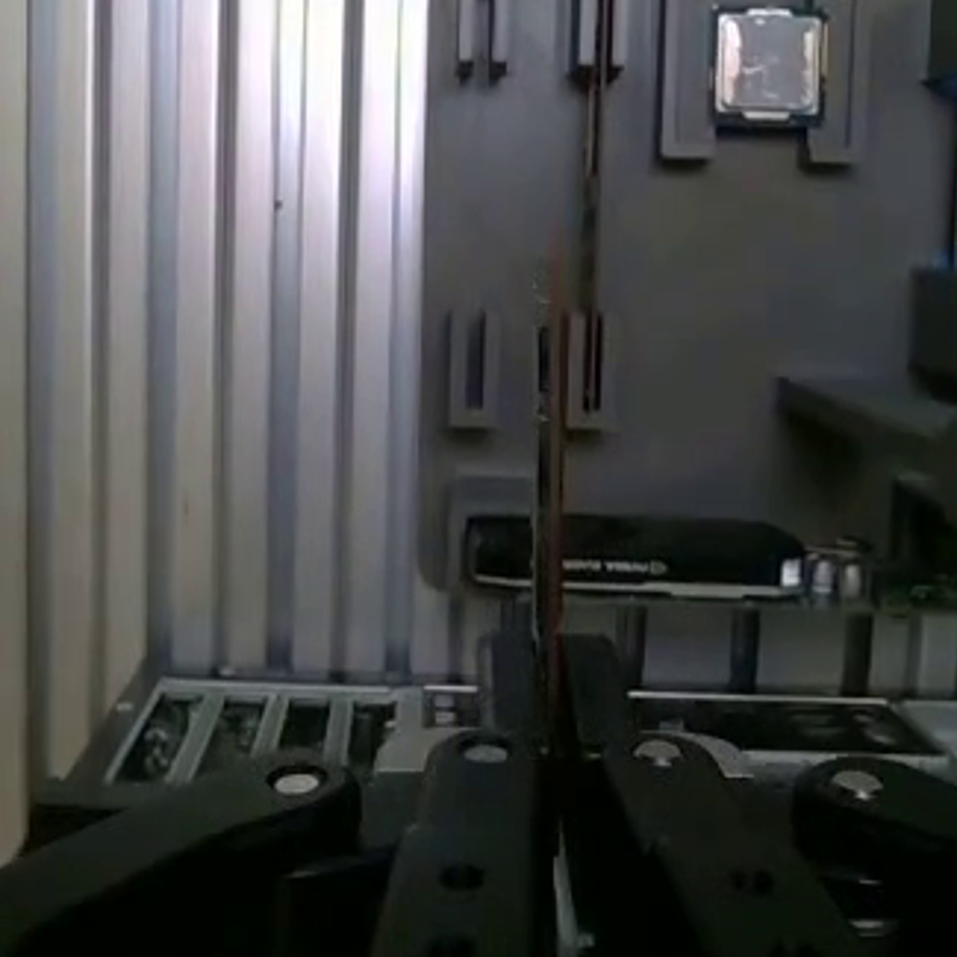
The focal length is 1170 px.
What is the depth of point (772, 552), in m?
0.32
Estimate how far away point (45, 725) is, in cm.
38.9
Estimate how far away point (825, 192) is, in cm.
37.2
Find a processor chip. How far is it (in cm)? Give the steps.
Pixel: (770, 51)
Endpoints: (768, 10), (768, 125)
Apparent span = 125 - 10 = 115 px
Real span: about 3.5 cm
Distance from the camera = focal length * real span / apparent span = 1170 * 3.5 / 115 = 35.6 cm
